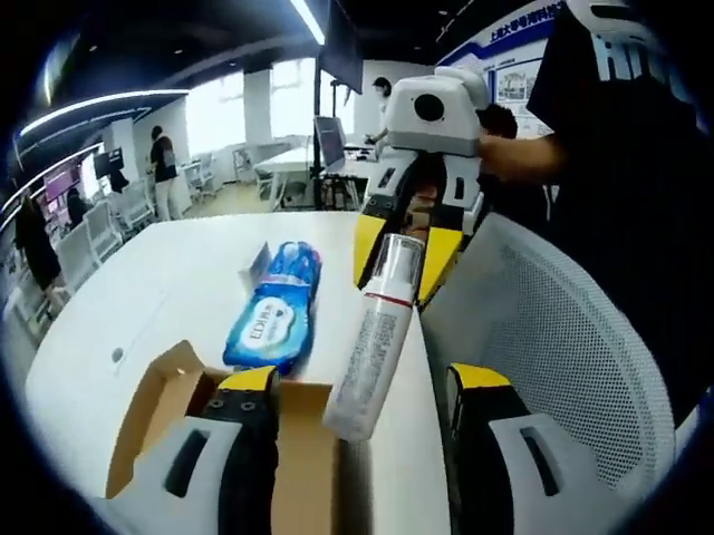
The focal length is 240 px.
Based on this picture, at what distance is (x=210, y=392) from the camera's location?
191mm

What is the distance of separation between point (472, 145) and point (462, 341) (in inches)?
9.78

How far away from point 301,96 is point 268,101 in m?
0.731

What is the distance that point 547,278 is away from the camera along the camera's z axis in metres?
0.205

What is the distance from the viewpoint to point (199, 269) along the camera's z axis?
505mm

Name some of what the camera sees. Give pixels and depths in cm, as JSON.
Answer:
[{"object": "white table", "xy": [166, 290], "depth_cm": 42.3}]

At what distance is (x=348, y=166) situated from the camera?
100.6 centimetres

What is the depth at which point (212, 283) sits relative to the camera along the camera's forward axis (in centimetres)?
46.0

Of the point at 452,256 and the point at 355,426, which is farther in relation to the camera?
the point at 452,256

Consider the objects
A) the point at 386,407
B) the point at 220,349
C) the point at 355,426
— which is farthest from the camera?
the point at 220,349

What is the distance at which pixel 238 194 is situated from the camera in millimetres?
3750

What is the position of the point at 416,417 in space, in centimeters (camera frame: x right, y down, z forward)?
(6.5, 19.5, 25.0)

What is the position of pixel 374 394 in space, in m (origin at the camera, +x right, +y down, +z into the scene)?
(0.004, 0.066, 0.108)

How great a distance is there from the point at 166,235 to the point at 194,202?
382.2 centimetres

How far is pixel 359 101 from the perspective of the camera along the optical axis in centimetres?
381.6

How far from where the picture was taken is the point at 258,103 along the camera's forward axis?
374.4cm

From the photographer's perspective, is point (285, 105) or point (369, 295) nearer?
point (369, 295)

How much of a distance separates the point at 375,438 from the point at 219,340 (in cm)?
29.5
